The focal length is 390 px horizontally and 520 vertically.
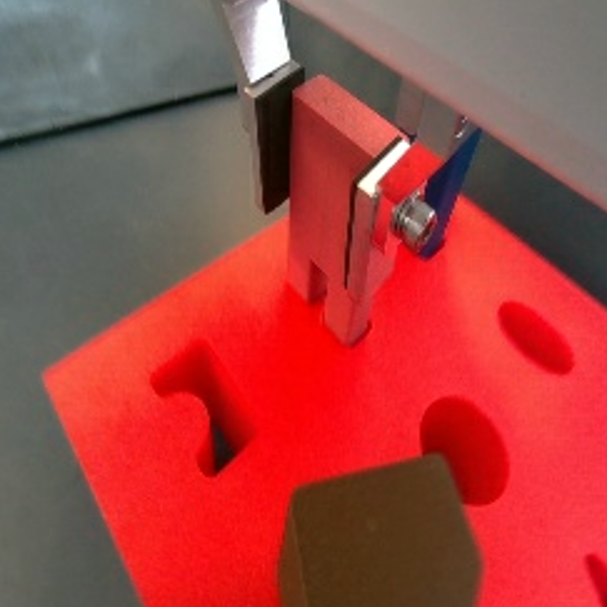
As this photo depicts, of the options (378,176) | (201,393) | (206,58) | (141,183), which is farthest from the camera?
(206,58)

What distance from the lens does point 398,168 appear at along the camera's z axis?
10.9 centimetres

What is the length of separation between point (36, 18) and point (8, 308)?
19.3cm

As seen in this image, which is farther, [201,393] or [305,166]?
[201,393]

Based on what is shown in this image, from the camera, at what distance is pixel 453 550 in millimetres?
84

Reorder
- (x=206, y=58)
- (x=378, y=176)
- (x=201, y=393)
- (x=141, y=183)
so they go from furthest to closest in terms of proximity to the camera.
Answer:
(x=206, y=58) → (x=141, y=183) → (x=201, y=393) → (x=378, y=176)

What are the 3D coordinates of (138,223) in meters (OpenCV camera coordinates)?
(-0.115, -0.042, 0.271)

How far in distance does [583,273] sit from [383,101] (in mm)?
187

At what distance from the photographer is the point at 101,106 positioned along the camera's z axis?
32.5 cm

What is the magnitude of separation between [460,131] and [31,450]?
0.206 metres

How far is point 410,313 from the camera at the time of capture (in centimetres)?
18.8

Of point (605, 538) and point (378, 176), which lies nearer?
point (378, 176)

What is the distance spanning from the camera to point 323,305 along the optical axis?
7.21 inches

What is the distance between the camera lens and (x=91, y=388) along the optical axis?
14.7 centimetres

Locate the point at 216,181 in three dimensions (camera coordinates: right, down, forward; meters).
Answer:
(-0.069, -0.072, 0.306)

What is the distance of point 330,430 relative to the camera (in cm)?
15.0

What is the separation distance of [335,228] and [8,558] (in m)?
0.167

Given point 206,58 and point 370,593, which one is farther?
point 206,58

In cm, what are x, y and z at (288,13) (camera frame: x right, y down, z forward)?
(-1.6, -22.9, 40.9)

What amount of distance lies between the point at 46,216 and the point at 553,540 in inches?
12.33

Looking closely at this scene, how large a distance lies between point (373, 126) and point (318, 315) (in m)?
0.074

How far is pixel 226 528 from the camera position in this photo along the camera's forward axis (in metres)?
0.127

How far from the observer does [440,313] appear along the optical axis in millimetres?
191
